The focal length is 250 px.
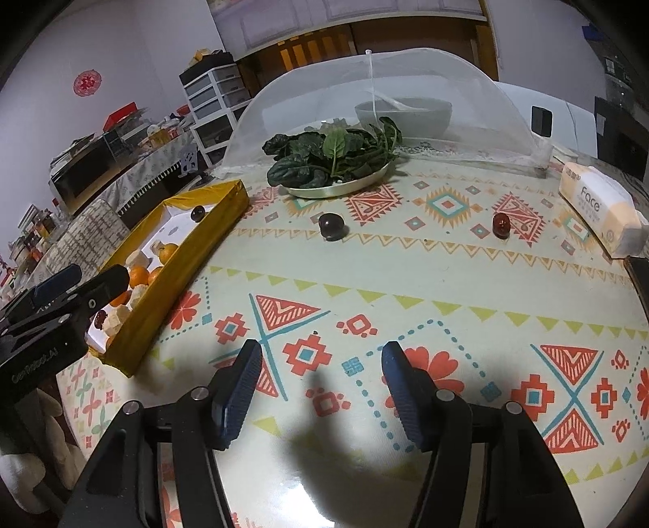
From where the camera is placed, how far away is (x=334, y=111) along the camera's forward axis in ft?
1.58

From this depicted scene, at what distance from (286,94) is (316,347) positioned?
0.55m

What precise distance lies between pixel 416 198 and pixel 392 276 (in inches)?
5.17

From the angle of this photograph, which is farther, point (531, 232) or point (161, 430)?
point (531, 232)

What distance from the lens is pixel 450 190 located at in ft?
0.89

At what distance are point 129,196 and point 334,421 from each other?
4.984ft

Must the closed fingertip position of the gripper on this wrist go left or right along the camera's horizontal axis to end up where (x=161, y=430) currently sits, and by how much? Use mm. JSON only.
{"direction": "left", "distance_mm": 54}

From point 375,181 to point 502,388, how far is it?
281mm

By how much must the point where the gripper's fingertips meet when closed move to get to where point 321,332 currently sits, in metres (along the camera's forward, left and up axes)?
(0.057, 0.001, -0.003)

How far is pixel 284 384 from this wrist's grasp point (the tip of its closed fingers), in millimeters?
57

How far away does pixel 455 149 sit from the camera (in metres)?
0.31

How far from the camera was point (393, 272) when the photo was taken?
0.21 m

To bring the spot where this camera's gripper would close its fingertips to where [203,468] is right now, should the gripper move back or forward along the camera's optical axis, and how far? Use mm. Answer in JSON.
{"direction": "back", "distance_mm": 84}

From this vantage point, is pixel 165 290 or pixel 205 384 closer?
pixel 205 384

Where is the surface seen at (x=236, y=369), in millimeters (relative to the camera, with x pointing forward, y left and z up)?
(92, 34, -36)

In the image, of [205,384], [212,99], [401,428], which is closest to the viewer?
[401,428]

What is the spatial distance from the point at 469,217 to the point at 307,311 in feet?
0.65

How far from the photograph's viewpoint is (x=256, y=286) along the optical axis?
23.9 cm

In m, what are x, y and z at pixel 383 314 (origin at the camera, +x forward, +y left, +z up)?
(0.183, -0.047, -0.025)

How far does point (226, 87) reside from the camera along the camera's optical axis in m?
1.09

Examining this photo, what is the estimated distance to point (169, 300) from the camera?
24.4cm

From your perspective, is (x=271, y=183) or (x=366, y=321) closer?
(x=366, y=321)

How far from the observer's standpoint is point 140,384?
0.615ft

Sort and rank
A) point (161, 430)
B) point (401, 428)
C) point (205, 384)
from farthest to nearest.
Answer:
point (205, 384)
point (401, 428)
point (161, 430)

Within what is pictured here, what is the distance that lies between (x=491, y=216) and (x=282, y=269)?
0.24 m

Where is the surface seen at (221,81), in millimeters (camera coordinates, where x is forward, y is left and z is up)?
(1037, 592, 1186)

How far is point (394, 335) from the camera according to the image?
169 millimetres
